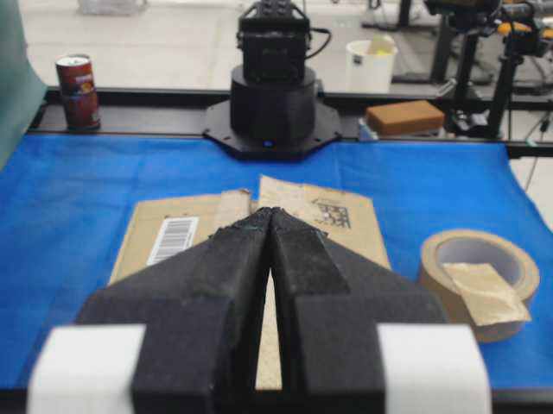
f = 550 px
Can you tell how much farther the camera is from the roll at pixel (478, 274) than from the spot at pixel (59, 377)?
a. 43cm b. 76cm c. 14cm d. 25cm
Answer: a. 43cm
checking depth order, the red can at pixel (77, 90) or the box at pixel (173, 228) nearer the camera?
a. the box b. the red can
Answer: a. the box
Say the depth of the brown block at pixel (403, 116).
a. 218cm b. 134cm c. 82cm
Answer: c. 82cm
Answer this for the image: the spot at pixel (151, 253) closer to the camera than the spot at pixel (16, 118)?
a. Yes b. No
Answer: a. Yes
Work out which of the spot at pixel (211, 352) and the spot at pixel (320, 118) is closer to the camera.
a. the spot at pixel (320, 118) b. the spot at pixel (211, 352)
Answer: b. the spot at pixel (211, 352)
Could you estimate how far the spot at pixel (273, 93) is from the camera?
a. 43cm b. 72cm c. 121cm d. 202cm
Answer: b. 72cm
Tell me the distance from the viewpoint to the spot at pixel (437, 227).
a. 125cm b. 63cm
Answer: b. 63cm
